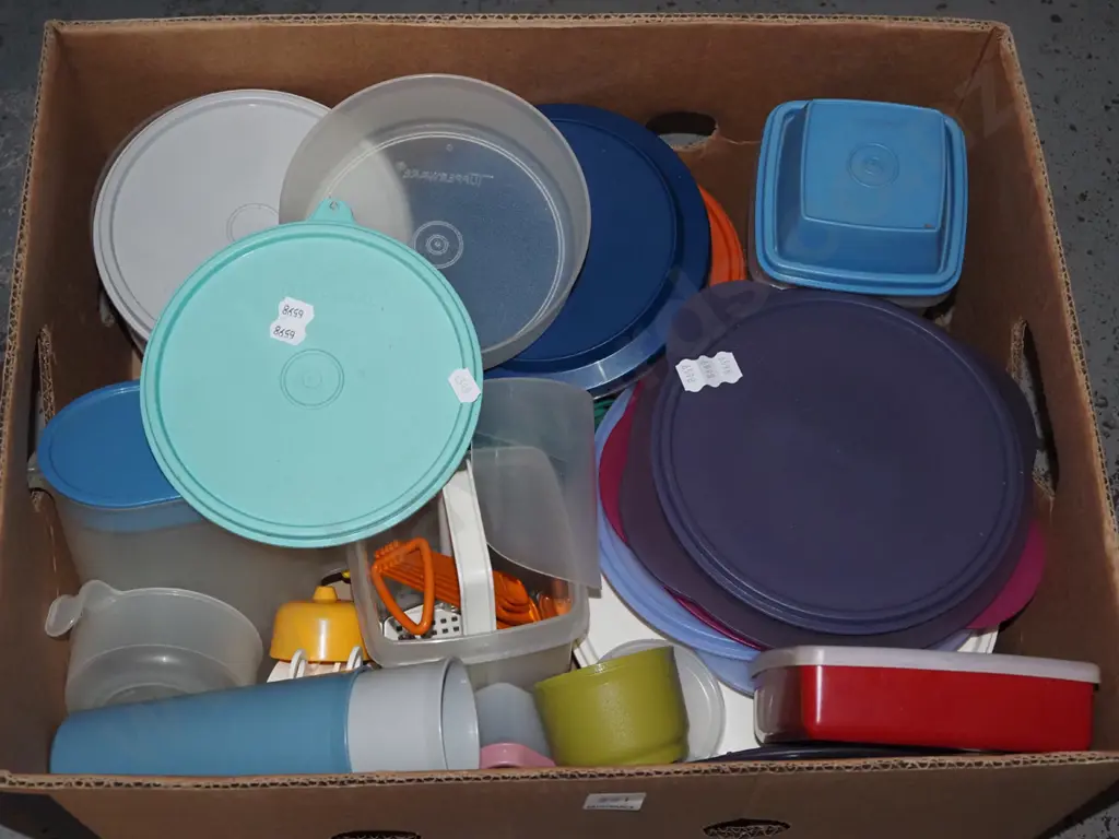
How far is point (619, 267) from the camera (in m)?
0.824
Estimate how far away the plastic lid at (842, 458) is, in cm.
77.9
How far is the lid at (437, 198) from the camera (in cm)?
83.0
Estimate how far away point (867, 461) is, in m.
0.773
